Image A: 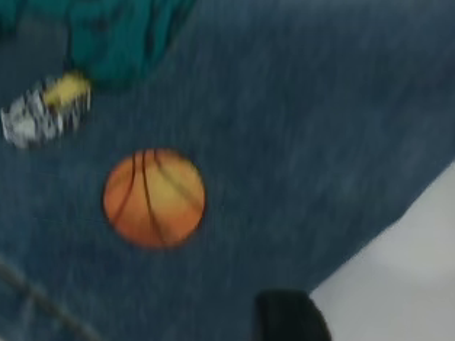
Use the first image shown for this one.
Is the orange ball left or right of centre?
Left

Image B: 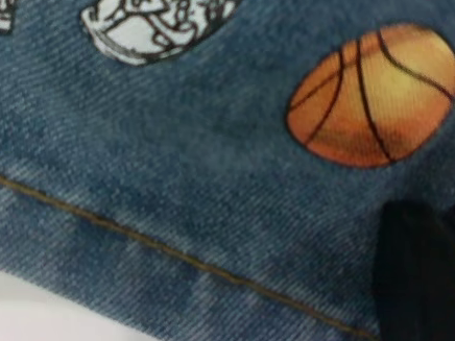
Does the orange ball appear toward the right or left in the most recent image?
Right

